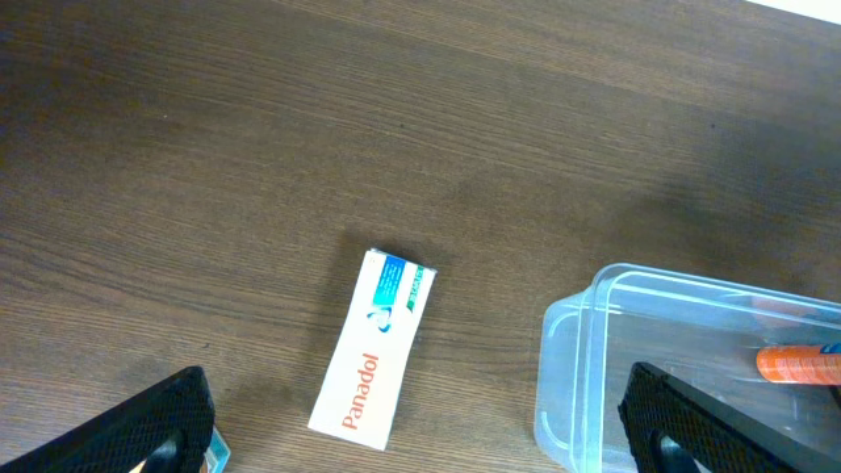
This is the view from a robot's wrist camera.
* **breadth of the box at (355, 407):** 46 millimetres
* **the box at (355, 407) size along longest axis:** 121 millimetres
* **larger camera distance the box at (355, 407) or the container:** The container
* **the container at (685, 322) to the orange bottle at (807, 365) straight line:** 78 millimetres
